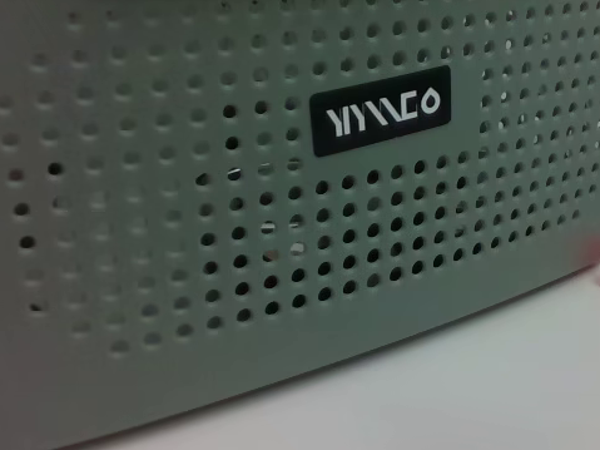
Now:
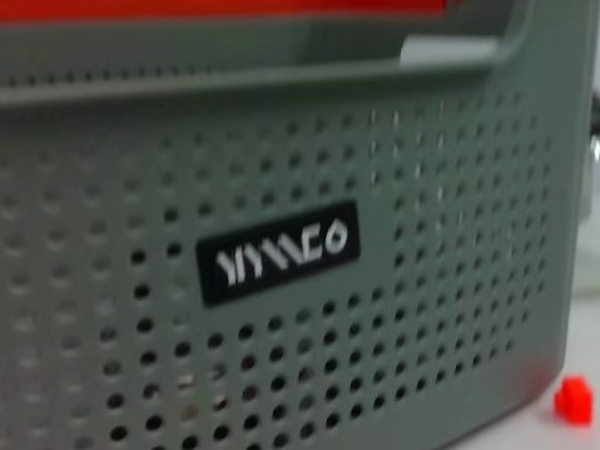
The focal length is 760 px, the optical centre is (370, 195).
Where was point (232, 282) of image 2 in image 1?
[339, 135]
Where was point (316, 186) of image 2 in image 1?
[416, 52]
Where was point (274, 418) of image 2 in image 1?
[368, 260]
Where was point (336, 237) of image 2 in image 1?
[430, 102]
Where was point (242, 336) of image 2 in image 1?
[345, 185]
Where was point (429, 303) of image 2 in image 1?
[507, 169]
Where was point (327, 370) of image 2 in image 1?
[416, 222]
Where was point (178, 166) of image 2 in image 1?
[298, 25]
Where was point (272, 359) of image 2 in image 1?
[370, 208]
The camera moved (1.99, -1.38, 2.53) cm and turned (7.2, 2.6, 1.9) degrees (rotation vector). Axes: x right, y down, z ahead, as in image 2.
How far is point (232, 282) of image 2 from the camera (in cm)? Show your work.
Match in image 1: (339, 135)
Lens distortion: small
Without the rotation = (339, 135) rotated by (-7.2, -2.6, -1.9) degrees = (304, 232)
Disparity in x = 304 - 232 = 72 px
Pixels from centre = 304 - 370 = -66 px
Depth = (focal length * move right - pixels from centre * move ahead) / disparity = (760 * 1.99 - (-66) * 2.53) / 72 = (1512.4 - (-166.98)) / 72 = 1679.38 / 72 = 23.3 cm
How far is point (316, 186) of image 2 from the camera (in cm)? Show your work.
Match in image 1: (416, 52)
Lens distortion: small
Without the rotation = (416, 52) rotated by (-7.2, -2.6, -1.9) degrees = (378, 148)
Disparity in x = 378 - 316 = 62 px
Pixels from centre = 378 - 370 = 8 px
Depth = (focal length * move right - pixels from centre * move ahead) / disparity = (760 * 1.99 - 8 * 2.53) / 62 = (1512.4 - 20.24) / 62 = 1492.16 / 62 = 24.1 cm
